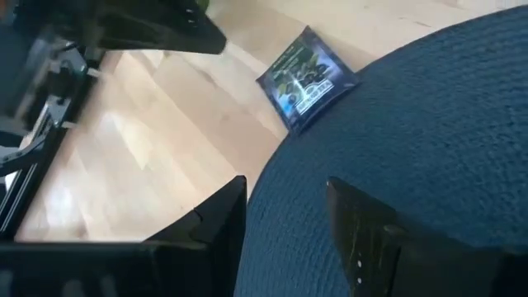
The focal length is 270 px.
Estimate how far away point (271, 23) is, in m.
0.253
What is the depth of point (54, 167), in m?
0.495
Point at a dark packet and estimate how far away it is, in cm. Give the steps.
Location: (308, 77)
Edge pixels: (276, 109), (334, 53)
Span in pixels = sqrt((334 - 276)^2 + (109 - 53)^2) = 81 px
Physical span ≈ 6.4 cm
Distance from the camera = focal length * physical span / span in pixels = 270 * 6.4 / 81 = 21.3 cm
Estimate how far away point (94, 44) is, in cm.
14.3
